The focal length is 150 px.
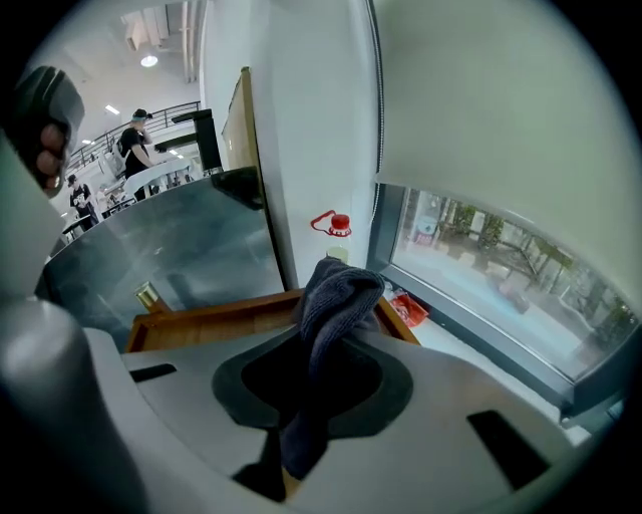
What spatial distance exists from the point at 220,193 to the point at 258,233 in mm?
79

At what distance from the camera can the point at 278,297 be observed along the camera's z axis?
152 millimetres

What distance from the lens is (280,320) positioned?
142mm

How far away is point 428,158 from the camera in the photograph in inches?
7.97

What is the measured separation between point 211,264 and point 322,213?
0.211 m

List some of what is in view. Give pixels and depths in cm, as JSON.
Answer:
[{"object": "dark grey knitted cloth", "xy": [340, 292], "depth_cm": 9.2}]

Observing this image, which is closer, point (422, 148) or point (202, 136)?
point (422, 148)

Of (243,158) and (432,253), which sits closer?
(243,158)

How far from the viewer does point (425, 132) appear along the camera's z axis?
18.5cm

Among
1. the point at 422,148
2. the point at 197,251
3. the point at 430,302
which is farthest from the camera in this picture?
the point at 430,302

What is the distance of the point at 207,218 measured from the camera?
16.7 cm

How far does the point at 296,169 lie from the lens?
0.219m

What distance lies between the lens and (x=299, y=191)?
0.784 feet

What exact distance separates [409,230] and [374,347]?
570mm

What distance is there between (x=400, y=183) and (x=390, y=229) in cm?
19.1

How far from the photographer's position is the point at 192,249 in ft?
0.552

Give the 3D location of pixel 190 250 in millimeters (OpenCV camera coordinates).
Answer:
(-174, -2, 167)

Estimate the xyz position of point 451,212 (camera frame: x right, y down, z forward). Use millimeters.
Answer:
(440, -133, 398)
